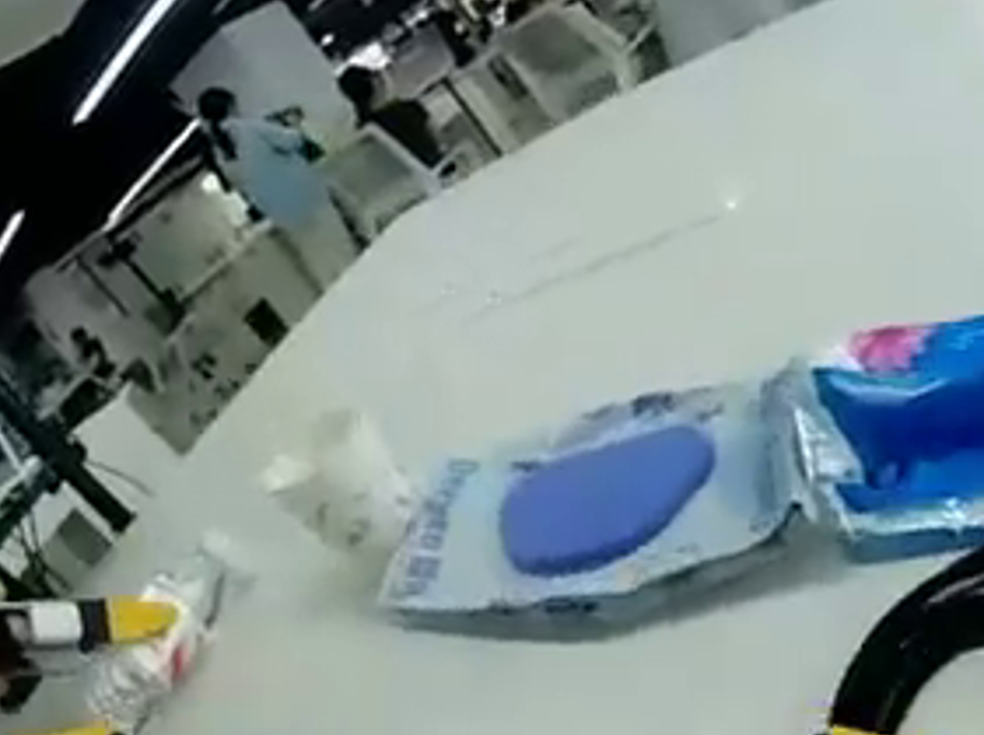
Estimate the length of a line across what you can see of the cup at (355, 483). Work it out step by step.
Real size ≈ 5.6 cm
Edges: (310, 529), (387, 452)
Apparent size = √((387 − 310)² + (529 − 452)²) = 109 px
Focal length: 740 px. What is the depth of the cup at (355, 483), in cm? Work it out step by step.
Depth = focal length × real size / apparent size = 740 × 5.6 / 109 = 38.0 cm
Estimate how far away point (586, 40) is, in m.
2.611
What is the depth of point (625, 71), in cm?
265.9
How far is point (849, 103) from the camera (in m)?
0.507
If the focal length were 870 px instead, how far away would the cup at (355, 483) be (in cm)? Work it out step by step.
Depth = focal length × real size / apparent size = 870 × 5.6 / 109 = 44.7 cm
